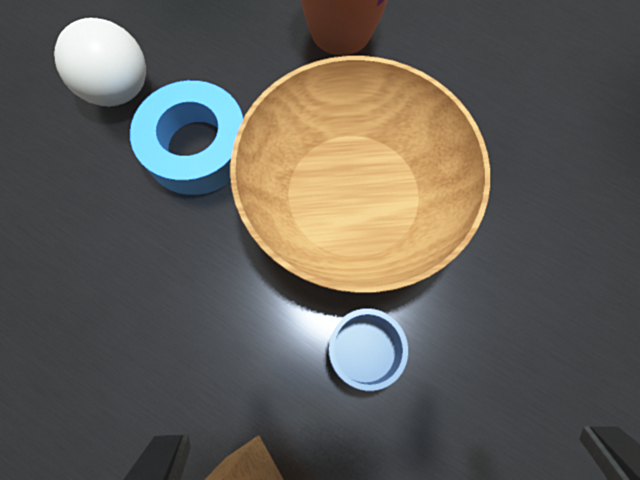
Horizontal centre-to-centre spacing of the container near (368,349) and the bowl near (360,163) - 7.9 centimeters
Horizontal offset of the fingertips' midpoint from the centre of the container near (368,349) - 2.5 centimeters
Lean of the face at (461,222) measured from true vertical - 24 degrees
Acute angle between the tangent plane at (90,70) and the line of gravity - 41 degrees
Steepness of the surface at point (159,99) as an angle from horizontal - 0 degrees
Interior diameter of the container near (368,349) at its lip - 3.0 centimeters
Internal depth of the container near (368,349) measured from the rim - 1.6 centimeters
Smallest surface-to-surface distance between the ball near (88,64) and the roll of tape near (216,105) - 1.0 centimeters
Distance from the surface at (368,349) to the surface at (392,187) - 8.4 centimeters
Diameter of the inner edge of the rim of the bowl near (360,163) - 11.1 centimeters
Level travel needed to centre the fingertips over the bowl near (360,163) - 10.4 centimeters
